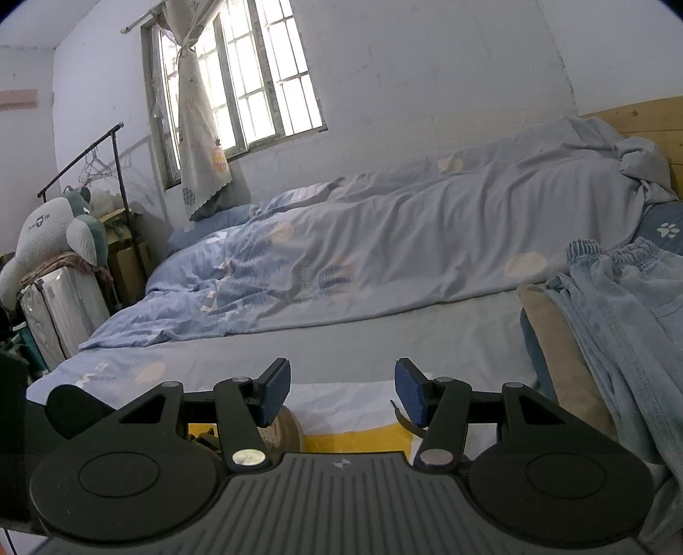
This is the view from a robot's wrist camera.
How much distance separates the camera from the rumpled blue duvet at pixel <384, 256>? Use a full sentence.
The rumpled blue duvet at pixel <384, 256> lies at roughly 31.3 inches from the camera.

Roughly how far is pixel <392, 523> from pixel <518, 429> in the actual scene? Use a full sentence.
The direct distance between pixel <392, 523> and pixel <518, 429> works out to 1.6 inches.

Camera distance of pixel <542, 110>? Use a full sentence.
The scene depth at pixel <542, 110> is 40.5 inches.

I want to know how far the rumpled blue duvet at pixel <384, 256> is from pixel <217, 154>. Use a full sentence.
Going straight from the rumpled blue duvet at pixel <384, 256> to pixel <217, 154> covers 40.6 inches.

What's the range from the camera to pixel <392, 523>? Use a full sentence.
Pixel <392, 523> appears at a camera distance of 1.6 inches.

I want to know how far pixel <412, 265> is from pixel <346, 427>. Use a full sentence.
In the real scene, pixel <412, 265> and pixel <346, 427> are separated by 20.0 inches, point to point.

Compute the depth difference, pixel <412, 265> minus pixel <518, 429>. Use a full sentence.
The camera's distance to pixel <412, 265> is greater than its distance to pixel <518, 429> by 27.5 inches.

